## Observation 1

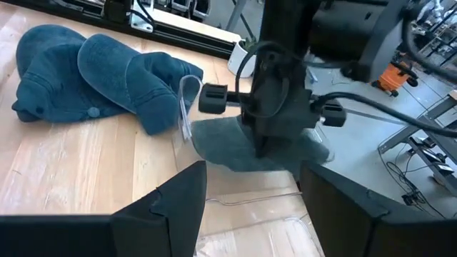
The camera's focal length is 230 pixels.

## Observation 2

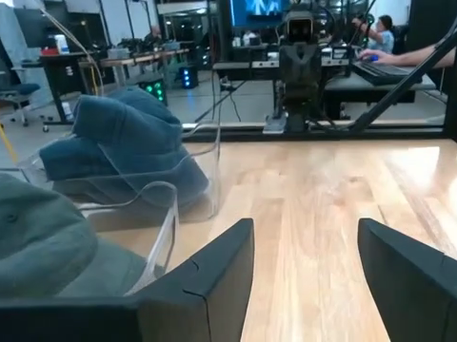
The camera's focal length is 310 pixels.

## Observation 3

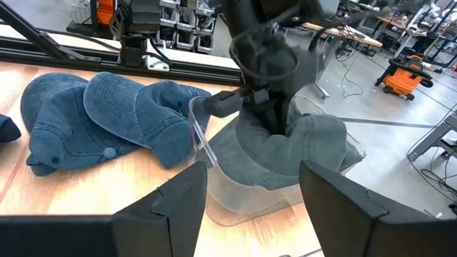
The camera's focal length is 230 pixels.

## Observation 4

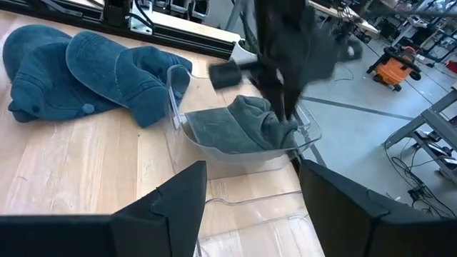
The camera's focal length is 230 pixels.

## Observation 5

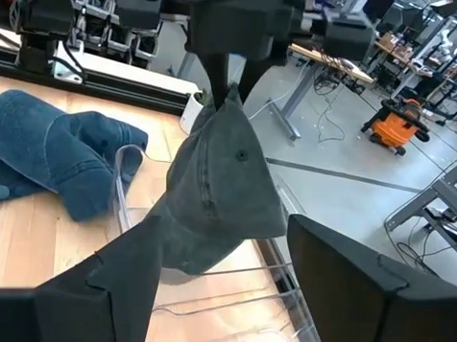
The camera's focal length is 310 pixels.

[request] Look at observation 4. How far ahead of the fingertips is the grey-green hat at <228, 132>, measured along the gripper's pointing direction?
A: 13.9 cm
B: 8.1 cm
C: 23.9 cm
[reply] C
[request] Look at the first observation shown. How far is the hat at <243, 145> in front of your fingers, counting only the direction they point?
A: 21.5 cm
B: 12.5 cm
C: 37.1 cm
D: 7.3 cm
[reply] A
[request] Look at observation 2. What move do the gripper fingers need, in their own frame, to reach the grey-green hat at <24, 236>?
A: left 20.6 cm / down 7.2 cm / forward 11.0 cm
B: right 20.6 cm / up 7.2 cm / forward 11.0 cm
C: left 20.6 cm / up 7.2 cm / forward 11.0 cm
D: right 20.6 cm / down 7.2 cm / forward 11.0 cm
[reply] A
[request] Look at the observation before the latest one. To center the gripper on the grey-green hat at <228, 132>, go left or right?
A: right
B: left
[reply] B
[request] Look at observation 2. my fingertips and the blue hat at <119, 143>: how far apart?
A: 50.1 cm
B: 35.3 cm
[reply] B
